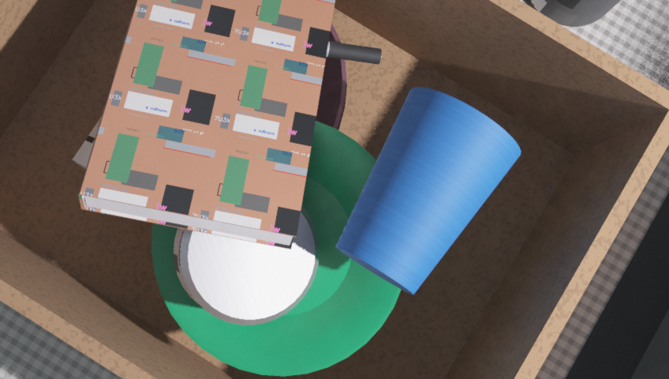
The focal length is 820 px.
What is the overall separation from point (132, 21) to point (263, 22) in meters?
0.079

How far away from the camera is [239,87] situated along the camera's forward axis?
488 mm

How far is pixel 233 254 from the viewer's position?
0.483m

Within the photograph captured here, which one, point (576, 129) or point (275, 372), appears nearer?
point (275, 372)

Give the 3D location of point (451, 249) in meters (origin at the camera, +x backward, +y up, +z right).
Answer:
(-0.628, -0.046, 0.089)

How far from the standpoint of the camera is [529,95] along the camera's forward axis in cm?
58.0

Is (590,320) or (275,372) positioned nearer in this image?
(275,372)

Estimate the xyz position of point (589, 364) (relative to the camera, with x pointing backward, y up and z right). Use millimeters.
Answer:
(-1258, -267, 390)

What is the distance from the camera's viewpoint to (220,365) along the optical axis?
61.2 cm

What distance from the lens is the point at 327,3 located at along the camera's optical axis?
52.6cm

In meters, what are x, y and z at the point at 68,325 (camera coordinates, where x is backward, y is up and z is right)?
(-0.449, -0.074, -0.145)

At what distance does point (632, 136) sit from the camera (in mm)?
517

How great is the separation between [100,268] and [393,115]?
0.251m

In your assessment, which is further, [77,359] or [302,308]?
[77,359]

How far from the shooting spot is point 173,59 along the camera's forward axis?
1.601ft

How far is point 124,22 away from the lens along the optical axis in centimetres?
64.0

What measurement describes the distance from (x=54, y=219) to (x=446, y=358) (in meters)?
0.313

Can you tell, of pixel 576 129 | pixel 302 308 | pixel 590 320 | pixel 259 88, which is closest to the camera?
pixel 259 88

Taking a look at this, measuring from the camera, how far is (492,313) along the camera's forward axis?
0.592m

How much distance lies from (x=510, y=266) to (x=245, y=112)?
10.12 inches

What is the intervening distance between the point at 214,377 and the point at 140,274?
0.356 feet

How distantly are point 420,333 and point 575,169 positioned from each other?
16.8cm

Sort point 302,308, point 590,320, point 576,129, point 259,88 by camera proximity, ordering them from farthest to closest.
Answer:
point 590,320, point 576,129, point 302,308, point 259,88
